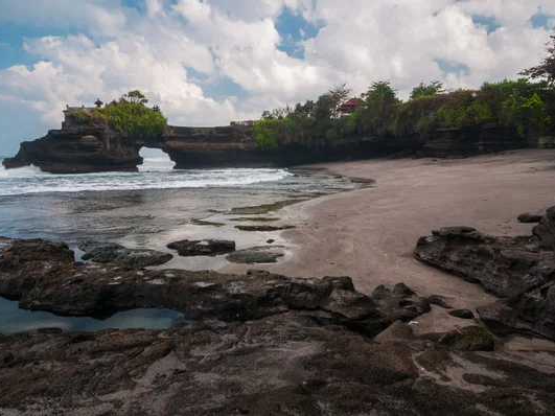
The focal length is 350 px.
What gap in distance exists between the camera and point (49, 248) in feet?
18.4

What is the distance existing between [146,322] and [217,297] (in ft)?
2.70

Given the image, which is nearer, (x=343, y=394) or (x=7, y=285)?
(x=343, y=394)

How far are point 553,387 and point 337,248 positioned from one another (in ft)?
13.8

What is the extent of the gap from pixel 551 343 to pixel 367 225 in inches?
194

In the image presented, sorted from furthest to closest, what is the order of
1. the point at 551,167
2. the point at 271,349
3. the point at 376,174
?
the point at 376,174 > the point at 551,167 > the point at 271,349

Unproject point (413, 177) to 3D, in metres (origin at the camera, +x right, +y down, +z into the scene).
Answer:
(7.52, -1.71, 19.22)

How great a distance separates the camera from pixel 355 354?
2546mm

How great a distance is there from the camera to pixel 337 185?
746 inches

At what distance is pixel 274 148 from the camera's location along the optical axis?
154 ft

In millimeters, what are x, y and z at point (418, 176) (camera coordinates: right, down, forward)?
(7878, -1783, 19382)

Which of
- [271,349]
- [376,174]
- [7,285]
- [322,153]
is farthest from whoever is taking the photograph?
[322,153]

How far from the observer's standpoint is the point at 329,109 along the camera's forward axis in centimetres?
4210

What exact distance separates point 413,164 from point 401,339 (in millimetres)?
25759

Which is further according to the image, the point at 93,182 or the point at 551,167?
the point at 93,182

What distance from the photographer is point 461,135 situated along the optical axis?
27627mm

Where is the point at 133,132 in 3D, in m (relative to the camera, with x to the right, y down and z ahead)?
(-19.59, -10.29, 46.70)

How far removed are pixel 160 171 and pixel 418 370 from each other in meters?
41.9

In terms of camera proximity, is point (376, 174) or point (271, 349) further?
point (376, 174)

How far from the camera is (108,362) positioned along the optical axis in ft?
8.97

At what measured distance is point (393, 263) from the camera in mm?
5410

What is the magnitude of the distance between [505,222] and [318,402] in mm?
6729

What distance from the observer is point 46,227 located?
8851mm
